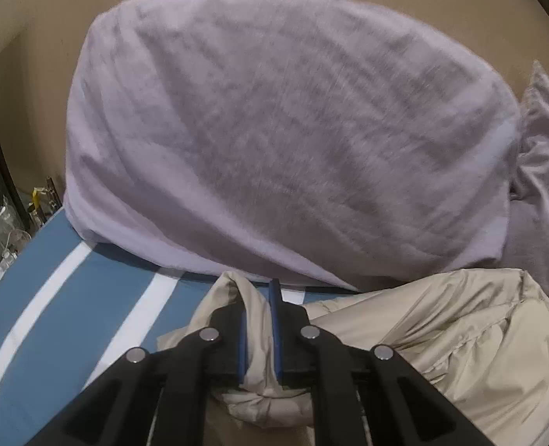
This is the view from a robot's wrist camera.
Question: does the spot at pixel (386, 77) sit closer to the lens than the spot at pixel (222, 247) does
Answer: yes

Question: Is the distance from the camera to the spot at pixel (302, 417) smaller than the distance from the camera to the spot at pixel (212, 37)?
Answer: yes

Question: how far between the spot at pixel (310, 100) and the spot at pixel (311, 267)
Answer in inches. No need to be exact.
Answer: around 6 inches

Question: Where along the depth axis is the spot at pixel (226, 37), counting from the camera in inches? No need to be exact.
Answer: around 6 inches

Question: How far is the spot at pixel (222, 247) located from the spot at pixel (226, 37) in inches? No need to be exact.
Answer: around 7 inches

